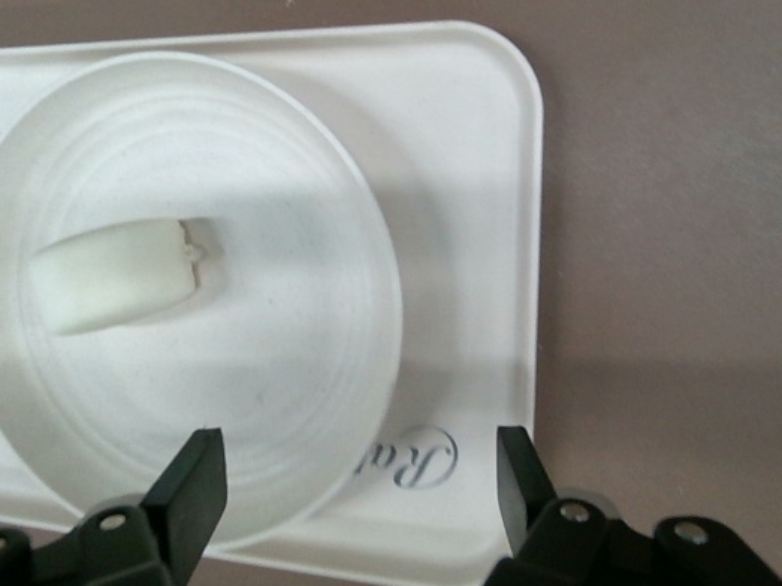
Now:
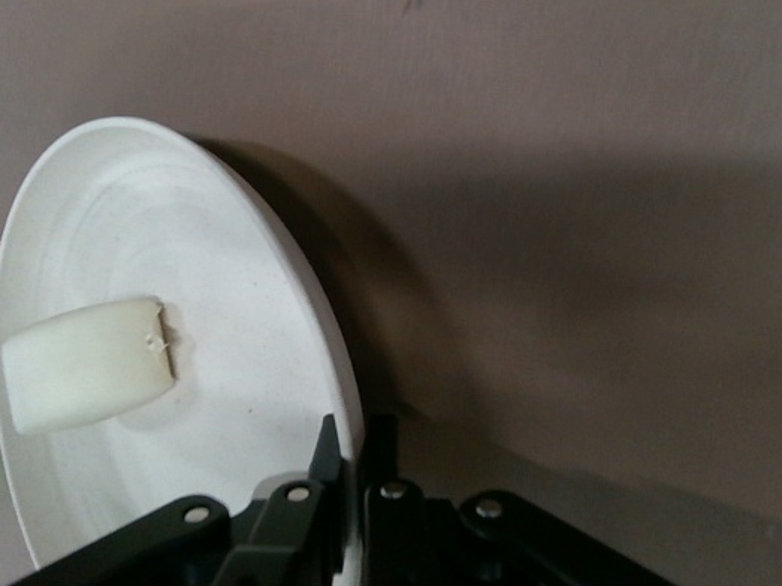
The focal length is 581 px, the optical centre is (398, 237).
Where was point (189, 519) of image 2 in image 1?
on the gripper
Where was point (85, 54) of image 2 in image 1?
out of view
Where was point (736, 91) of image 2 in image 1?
out of view
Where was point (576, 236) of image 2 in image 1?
out of view
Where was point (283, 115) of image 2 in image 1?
out of view
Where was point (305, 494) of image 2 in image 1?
on the gripper
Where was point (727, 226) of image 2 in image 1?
out of view
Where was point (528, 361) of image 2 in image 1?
out of view
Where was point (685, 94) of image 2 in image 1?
out of view
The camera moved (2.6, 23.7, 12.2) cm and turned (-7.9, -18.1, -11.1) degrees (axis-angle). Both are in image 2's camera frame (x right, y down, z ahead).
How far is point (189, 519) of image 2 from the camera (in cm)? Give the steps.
Same point in image 1: it moves with the camera, so can't triangulate
Depth by eye ≈ 10.7 cm
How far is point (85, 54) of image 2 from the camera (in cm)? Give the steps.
Same point in image 1: out of view, so can't triangulate
Depth by eye ≈ 23.6 cm
